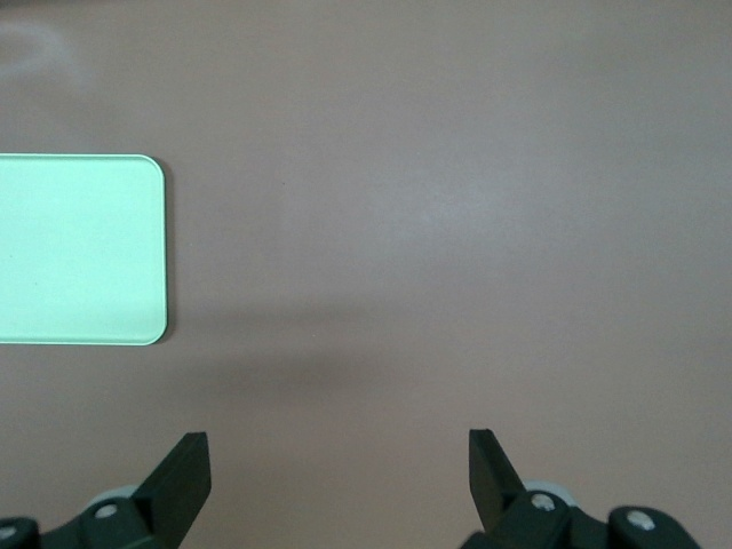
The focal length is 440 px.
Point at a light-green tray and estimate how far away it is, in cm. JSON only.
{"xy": [82, 216], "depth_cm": 61.6}
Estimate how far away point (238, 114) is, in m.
0.606
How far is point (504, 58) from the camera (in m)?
0.595
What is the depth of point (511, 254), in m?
0.610
